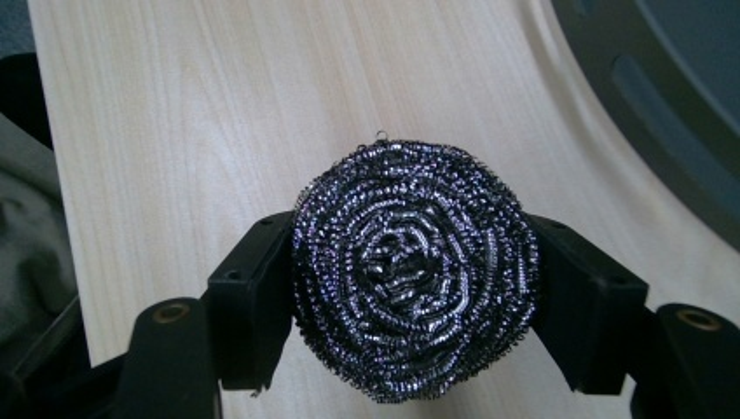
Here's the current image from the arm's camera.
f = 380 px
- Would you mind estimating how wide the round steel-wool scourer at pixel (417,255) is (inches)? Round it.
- 2 in
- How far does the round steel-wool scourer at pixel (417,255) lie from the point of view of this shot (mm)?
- 69 mm
